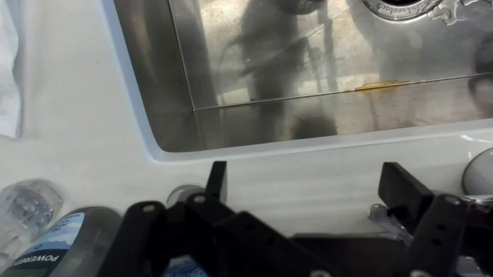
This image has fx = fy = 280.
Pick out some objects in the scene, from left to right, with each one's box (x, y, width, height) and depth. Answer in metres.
white paper towel: [0, 0, 21, 138]; 0.214 m
clear plastic bottle: [0, 179, 62, 93]; 0.247 m
dish soap bottle: [0, 207, 121, 70]; 0.213 m
stainless steel sink: [114, 0, 379, 152]; 0.380 m

